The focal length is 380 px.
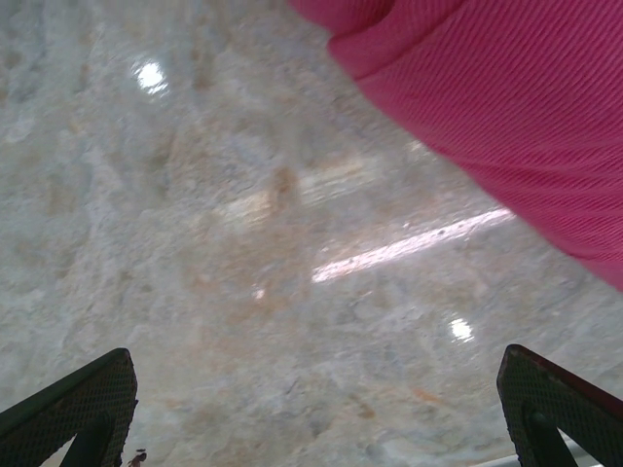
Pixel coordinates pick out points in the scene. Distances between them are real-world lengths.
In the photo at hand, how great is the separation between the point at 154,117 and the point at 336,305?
140 mm

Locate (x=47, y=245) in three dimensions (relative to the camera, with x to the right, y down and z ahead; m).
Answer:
(-0.140, 0.005, 0.201)

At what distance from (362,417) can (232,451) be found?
0.336 feet

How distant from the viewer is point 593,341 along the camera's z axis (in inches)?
9.96

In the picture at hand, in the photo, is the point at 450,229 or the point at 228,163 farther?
the point at 450,229

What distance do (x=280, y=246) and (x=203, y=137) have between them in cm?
6.9

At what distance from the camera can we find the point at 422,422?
28.1 centimetres

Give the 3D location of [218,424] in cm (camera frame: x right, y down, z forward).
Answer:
(-6.6, 13.4, 27.1)

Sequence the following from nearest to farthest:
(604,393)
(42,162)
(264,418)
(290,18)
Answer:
(604,393)
(290,18)
(42,162)
(264,418)

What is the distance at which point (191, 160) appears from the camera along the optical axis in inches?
7.24

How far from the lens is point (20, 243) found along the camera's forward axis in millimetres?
199

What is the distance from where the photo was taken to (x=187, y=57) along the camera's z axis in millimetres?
164

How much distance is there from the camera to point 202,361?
0.797 feet

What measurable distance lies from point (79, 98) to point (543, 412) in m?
0.202

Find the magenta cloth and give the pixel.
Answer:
[506,108]

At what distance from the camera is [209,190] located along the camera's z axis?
0.628ft

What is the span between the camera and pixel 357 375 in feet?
0.837

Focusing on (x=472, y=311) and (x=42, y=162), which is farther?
(x=472, y=311)
